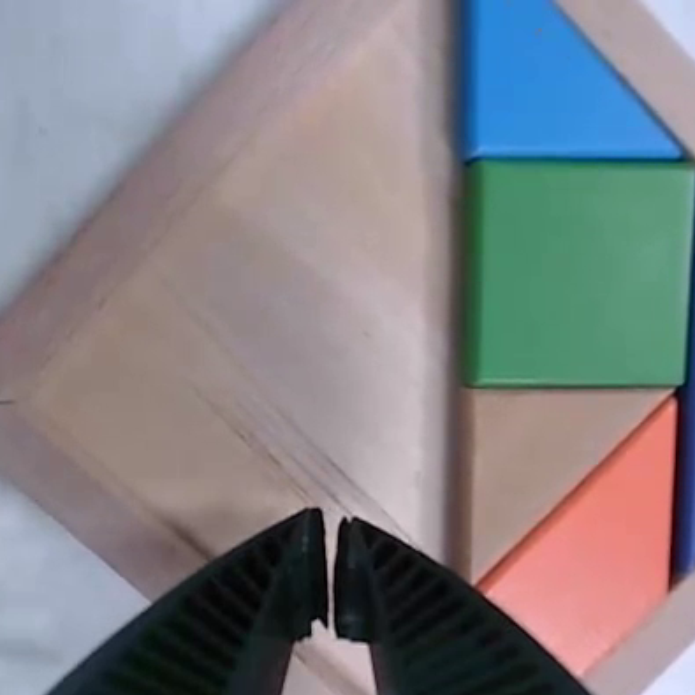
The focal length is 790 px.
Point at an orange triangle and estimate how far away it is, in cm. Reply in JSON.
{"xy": [585, 576], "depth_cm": 13.2}
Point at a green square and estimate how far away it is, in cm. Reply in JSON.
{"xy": [577, 247], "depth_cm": 12.5}
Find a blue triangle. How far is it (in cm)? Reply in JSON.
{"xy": [546, 97], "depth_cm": 12.2}
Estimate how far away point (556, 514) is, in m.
0.131
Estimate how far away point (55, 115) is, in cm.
12.5
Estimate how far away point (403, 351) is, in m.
0.132
